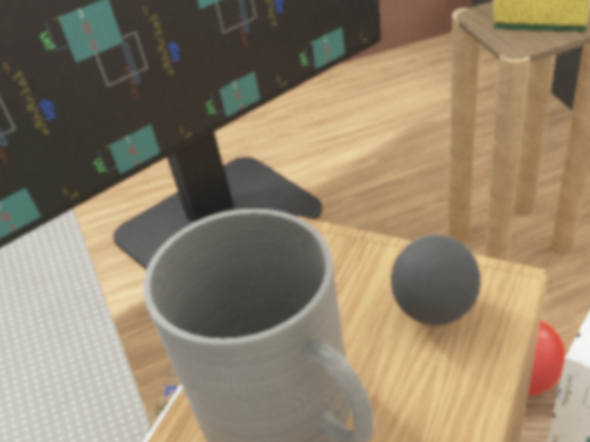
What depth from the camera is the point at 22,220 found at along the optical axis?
780mm

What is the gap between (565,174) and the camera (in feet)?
2.543

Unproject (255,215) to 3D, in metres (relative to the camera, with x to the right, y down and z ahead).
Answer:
(-0.018, -0.002, 0.385)

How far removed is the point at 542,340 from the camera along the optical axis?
671mm

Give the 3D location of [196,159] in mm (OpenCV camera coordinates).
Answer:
(-108, -69, 900)

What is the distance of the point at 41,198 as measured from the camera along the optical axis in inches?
30.78

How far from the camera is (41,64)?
2.367ft

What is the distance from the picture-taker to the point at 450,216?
86.8cm

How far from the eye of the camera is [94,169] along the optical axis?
806mm

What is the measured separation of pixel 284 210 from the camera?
3.135ft

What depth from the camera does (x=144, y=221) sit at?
0.971 metres

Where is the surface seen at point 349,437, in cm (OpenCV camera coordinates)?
(2.7, 10.9, 36.2)
